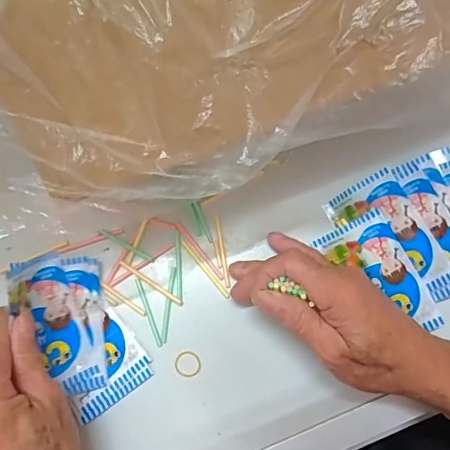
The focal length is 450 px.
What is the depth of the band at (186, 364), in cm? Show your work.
Edge pixels: (187, 350), (187, 378)
Real span ≈ 2.2 cm
Span in the image = 378 − 350 = 28 px
Depth = focal length × real span / span in the image = 450 × 2.2 / 28 = 35.4 cm
